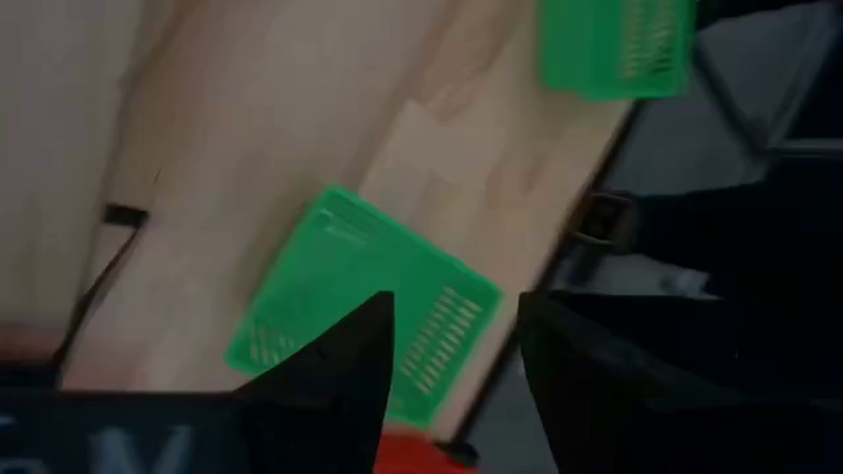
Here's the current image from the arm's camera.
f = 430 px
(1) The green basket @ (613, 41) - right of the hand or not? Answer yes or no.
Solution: yes
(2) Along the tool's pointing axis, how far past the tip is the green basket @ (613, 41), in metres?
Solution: 0.318
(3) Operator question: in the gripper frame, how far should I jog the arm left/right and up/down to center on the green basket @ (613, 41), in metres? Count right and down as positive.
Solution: (0.156, -0.094)
